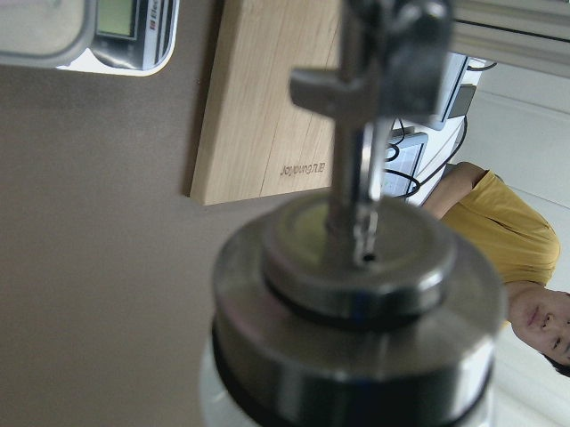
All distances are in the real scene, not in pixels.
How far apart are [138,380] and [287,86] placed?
28.1 centimetres

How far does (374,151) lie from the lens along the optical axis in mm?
135

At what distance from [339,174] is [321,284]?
0.038 m

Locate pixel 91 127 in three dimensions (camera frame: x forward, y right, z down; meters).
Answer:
(0.234, -0.111, -0.048)

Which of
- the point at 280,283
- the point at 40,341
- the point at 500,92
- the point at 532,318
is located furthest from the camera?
the point at 500,92

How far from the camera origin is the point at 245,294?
6.10 inches

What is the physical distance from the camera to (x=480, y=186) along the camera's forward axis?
1178mm

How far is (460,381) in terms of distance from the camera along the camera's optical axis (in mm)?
143

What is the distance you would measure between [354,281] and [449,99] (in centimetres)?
83.4

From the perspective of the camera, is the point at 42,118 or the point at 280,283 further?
the point at 42,118

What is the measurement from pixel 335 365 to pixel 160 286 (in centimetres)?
23.4

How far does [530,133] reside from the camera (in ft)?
6.719

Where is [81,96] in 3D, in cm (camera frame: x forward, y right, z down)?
(22.3, -11.1, -6.3)

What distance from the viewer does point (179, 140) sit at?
0.936 ft

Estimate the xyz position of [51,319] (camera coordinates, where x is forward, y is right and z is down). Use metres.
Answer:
(0.267, -0.153, 0.070)

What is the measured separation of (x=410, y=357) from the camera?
13.5 centimetres

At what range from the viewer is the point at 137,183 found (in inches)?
10.81

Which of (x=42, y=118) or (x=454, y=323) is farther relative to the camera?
(x=42, y=118)

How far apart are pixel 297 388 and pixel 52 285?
0.642ft

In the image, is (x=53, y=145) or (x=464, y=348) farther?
(x=53, y=145)

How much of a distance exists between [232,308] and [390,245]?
0.211 ft

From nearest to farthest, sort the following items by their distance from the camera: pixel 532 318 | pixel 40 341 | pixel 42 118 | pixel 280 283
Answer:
pixel 280 283 < pixel 42 118 < pixel 40 341 < pixel 532 318

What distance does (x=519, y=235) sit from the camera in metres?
1.127
